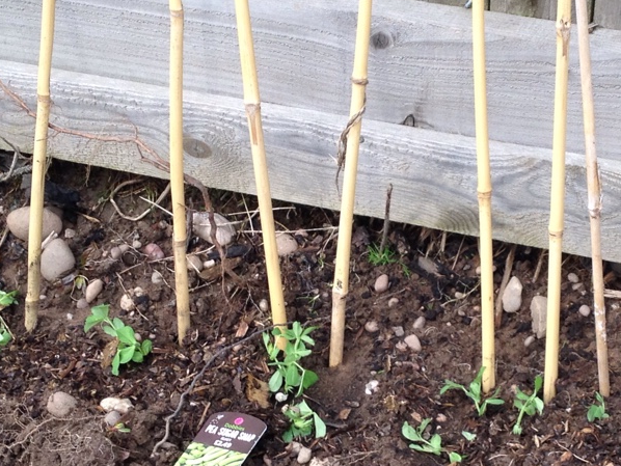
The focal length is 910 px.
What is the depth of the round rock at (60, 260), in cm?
293.4
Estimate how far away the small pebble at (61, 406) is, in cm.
251.2
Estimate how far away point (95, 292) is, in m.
2.88
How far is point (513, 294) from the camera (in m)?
2.67
